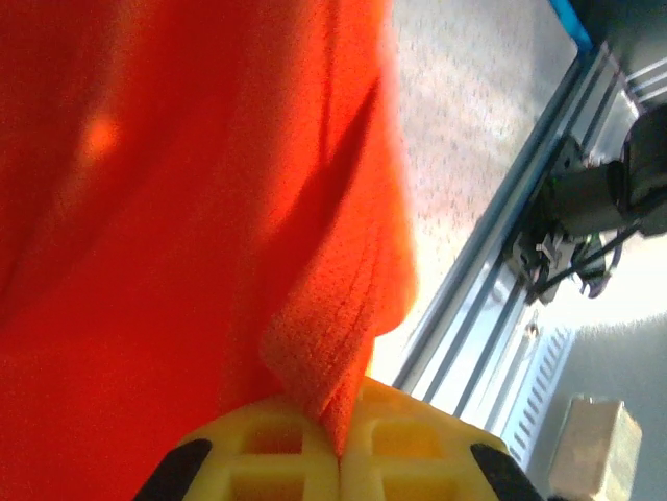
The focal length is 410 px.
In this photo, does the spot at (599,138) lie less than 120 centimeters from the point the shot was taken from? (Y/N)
Y
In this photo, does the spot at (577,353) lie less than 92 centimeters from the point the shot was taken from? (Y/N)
Y
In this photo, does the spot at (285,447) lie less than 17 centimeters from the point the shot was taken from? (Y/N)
Y
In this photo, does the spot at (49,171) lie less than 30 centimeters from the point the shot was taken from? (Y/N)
Y
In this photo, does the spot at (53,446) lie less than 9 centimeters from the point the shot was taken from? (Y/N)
N
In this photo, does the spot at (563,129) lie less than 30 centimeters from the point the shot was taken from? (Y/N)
N
